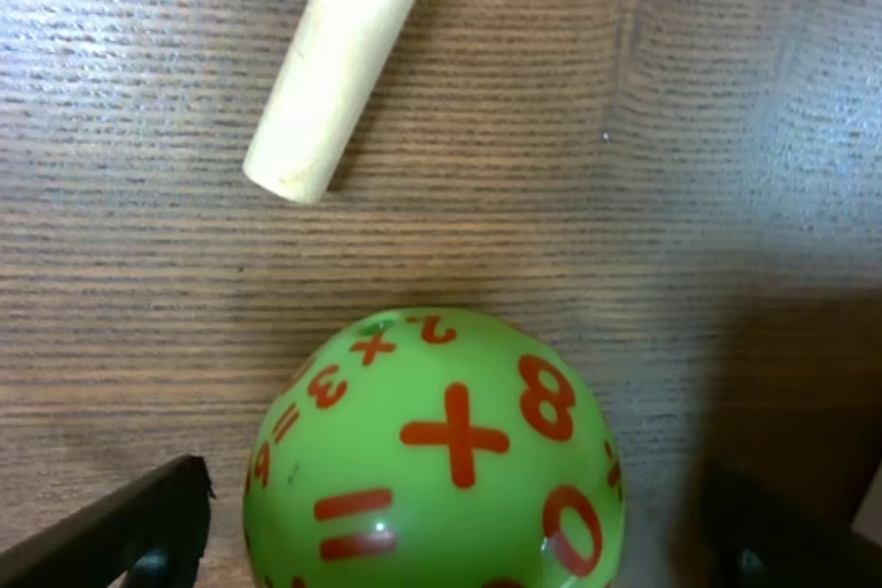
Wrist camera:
- the toy at column 435, row 479 from fingertips, gripper axes: Left 0.2 centimetres, up 2.0 centimetres and back 1.9 centimetres
